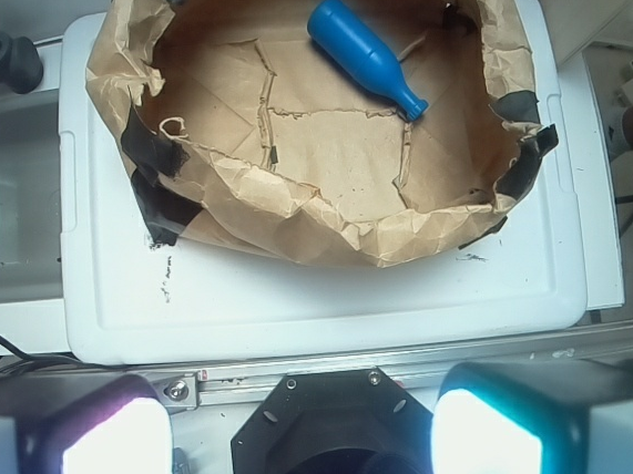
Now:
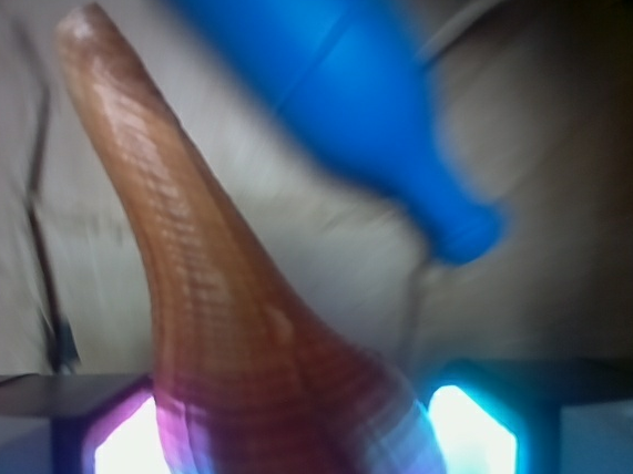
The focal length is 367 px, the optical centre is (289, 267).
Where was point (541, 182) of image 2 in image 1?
[448, 97]
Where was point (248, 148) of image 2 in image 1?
[343, 87]
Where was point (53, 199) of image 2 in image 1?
[275, 103]
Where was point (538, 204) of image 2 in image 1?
[448, 104]
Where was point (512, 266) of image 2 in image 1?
[441, 126]
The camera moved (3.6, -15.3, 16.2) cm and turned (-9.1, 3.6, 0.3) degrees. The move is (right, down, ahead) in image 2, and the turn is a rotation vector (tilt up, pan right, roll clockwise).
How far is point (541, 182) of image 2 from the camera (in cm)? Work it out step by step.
In image 1: (448, 97)
Lens distortion: too large to triangulate
Depth by eye ~ 9.9 cm
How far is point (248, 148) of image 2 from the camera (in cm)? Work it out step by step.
In image 1: (343, 87)
Lens distortion: small
With the camera's turn undone = (343, 87) rotated by (9.1, -3.6, -0.3) degrees = (323, 9)
Parallax in y = 9 - 148 = -139 px
Pixels from centre = 9 - 267 = -258 px
Depth = (focal length * move down - pixels from centre * move ahead) / parallax = (367 * (-15.3) - (-258) * 16.2) / (-139) = (-5615.1 - (-4179.6)) / (-139) = -1435.5 / (-139) = 10.3 cm
